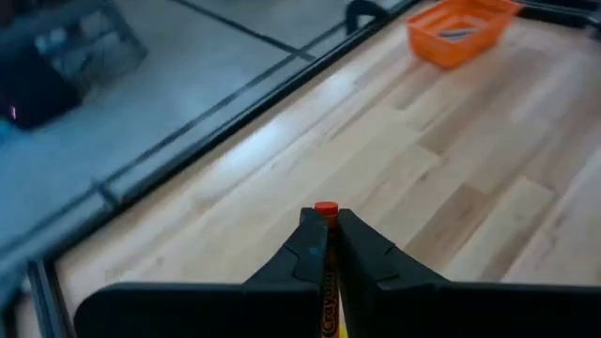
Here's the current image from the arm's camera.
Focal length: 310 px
Comparing how far pixel (383, 77) and the orange-red crayon at pixel (327, 210) are from the camera, the farther is pixel (383, 77).
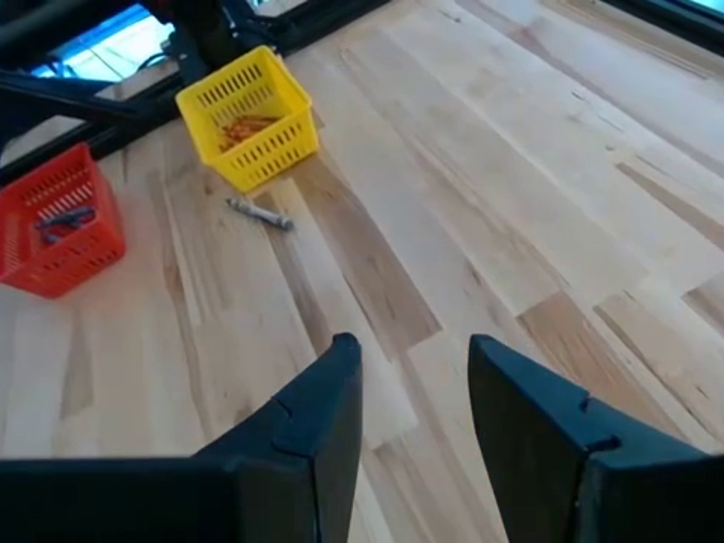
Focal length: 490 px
Comparing how far pixel (533, 311) and the yellow tray at pixel (246, 112) are from the camera, the farther is the yellow tray at pixel (246, 112).
